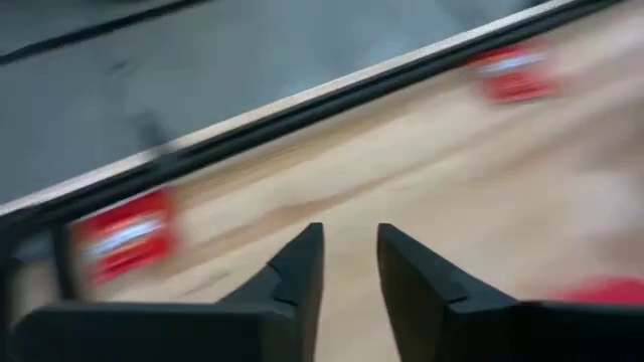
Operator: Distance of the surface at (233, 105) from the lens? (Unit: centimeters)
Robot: 137.6
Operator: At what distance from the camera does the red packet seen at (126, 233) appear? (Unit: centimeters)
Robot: 31.1
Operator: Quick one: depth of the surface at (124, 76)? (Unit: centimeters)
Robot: 141.8
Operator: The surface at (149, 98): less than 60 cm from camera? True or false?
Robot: false
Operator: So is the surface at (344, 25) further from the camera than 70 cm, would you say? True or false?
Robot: true
